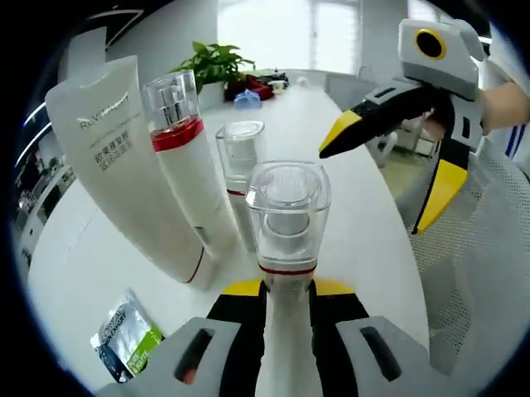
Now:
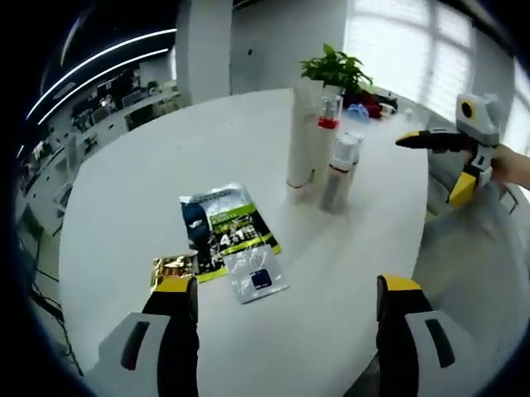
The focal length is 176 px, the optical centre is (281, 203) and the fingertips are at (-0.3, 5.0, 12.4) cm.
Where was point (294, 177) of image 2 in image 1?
[180, 271]
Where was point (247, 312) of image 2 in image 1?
out of view
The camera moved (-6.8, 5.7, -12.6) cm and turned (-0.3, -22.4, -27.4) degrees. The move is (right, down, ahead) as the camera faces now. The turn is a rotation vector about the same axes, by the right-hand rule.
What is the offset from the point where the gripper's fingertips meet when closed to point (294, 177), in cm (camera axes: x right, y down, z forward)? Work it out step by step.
Same point in image 1: (180, 271)
Lens distortion: too large to triangulate
Depth ≈ 25.5 cm
Right of the camera ≈ 1.8 cm
Down from the camera ≈ -3.9 cm
From the fingertips = (right, down, depth) − fingertips = (1.8, -3.9, 25.5) − (-0.3, 5.0, 12.4) = (2.1, -8.9, 13.1) cm
Between the fingers? no
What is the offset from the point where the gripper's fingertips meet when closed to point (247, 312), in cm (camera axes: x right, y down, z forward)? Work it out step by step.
Same point in image 1: out of view, so can't triangulate
Depth ≈ 16.4 cm
Right of the camera ≈ -3.8 cm
Down from the camera ≈ 11.9 cm
From the fingertips = (right, down, depth) − fingertips = (-3.8, 11.9, 16.4) − (-0.3, 5.0, 12.4) = (-3.5, 6.9, 4.0) cm
Between the fingers? no
